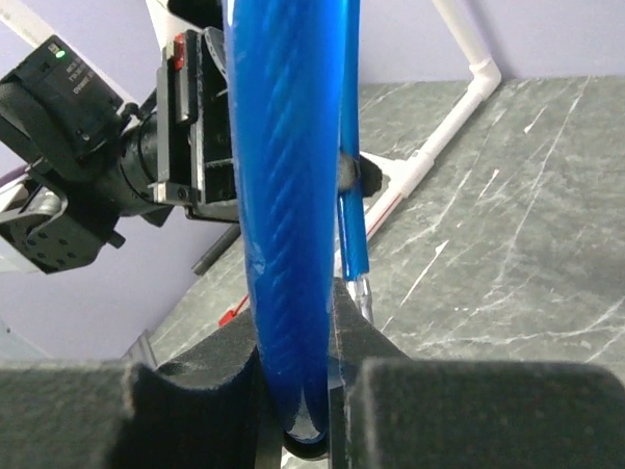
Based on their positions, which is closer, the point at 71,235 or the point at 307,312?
the point at 307,312

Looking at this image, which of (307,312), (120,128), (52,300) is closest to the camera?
(307,312)

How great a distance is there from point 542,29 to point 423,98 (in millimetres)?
250

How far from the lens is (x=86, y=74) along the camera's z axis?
0.880ft

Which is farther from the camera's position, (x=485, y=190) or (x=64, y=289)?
(x=64, y=289)

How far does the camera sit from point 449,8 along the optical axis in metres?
0.59

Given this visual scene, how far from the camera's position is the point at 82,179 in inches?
11.26

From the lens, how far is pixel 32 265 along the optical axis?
34.7cm

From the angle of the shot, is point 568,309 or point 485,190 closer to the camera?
point 568,309

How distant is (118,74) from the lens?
0.80 metres

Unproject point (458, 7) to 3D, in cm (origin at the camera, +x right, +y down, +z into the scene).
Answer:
(19.5, -30.3, 59.0)

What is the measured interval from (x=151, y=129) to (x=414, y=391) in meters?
0.27

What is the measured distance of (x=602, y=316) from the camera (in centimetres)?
37.7

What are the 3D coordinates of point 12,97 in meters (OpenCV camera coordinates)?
(-0.162, -0.074, 0.246)

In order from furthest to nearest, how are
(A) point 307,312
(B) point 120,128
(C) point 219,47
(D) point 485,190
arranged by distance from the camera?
(D) point 485,190, (B) point 120,128, (C) point 219,47, (A) point 307,312

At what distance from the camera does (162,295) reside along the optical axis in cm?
94.6

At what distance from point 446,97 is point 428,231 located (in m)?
0.28

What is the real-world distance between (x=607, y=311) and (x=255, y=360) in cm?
39.8

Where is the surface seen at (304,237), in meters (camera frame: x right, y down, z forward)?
(-0.001, 0.000, 0.063)

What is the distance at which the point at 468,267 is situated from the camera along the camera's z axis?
50.3cm

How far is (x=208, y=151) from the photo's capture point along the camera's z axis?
0.23 m

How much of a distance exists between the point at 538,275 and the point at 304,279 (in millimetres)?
438

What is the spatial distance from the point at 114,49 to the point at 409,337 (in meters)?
0.69
